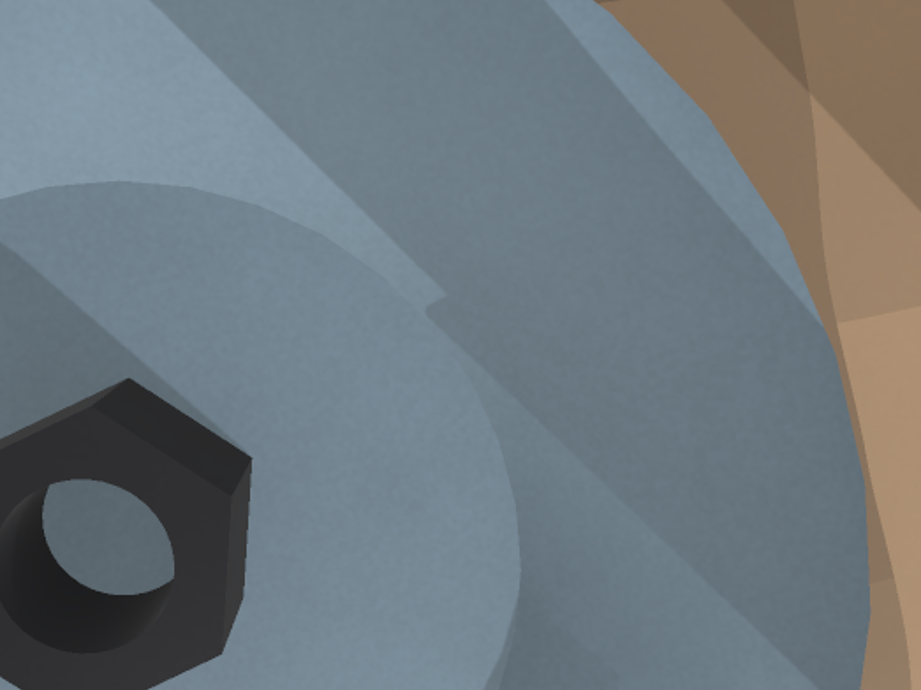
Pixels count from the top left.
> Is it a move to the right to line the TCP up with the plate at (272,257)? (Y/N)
N
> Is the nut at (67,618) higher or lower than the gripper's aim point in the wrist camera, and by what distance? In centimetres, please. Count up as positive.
+0.8
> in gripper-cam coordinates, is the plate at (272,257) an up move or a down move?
up
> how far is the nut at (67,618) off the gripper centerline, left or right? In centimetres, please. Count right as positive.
-3.4
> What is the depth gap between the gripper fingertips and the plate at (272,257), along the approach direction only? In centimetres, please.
0.7
